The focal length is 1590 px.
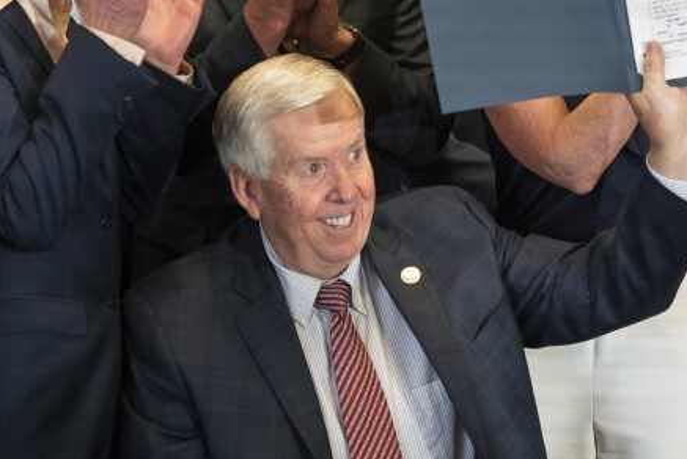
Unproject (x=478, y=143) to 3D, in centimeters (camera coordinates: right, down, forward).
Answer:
(28, -18, 331)

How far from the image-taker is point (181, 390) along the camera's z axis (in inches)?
93.1

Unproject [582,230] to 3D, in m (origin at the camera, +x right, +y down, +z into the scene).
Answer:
(0.44, 0.00, 2.89)

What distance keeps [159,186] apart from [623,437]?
38.0 inches

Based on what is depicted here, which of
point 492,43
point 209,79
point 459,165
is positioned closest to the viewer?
point 492,43

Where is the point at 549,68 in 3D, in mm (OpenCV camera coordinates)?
(296, -232, 2269)

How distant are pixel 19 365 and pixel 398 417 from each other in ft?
1.89

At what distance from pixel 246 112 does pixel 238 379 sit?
1.45 feet

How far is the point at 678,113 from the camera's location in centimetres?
227

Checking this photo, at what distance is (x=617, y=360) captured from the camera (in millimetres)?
2878

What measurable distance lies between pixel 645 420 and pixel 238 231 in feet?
2.76

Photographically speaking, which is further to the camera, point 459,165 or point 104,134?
point 459,165

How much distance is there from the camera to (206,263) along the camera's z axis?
2.52 metres

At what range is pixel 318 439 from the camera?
7.73ft

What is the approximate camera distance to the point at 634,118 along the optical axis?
2727mm

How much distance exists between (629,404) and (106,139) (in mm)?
1109

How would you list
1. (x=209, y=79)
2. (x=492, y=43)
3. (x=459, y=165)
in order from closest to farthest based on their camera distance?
1. (x=492, y=43)
2. (x=209, y=79)
3. (x=459, y=165)

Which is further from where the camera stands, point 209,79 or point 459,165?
point 459,165

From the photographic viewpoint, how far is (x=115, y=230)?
2554mm

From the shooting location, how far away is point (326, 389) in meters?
2.45

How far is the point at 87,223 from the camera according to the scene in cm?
249

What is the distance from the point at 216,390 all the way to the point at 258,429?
85 millimetres

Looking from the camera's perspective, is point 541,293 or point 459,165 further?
point 459,165
